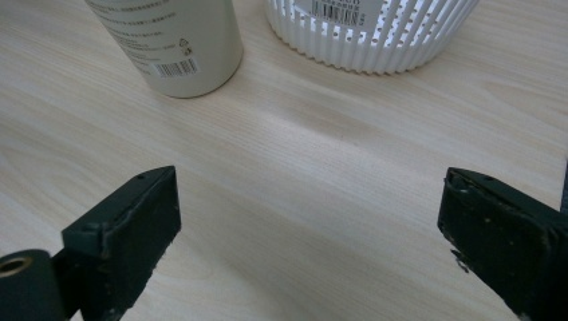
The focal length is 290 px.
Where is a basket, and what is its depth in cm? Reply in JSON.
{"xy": [371, 36], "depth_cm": 17.3}
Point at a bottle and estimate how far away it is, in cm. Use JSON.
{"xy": [176, 36], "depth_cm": 15.9}
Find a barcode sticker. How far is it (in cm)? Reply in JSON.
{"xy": [184, 68], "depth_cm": 18.1}
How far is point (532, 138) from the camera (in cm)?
18.6
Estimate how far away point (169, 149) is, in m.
0.194
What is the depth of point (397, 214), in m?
0.171
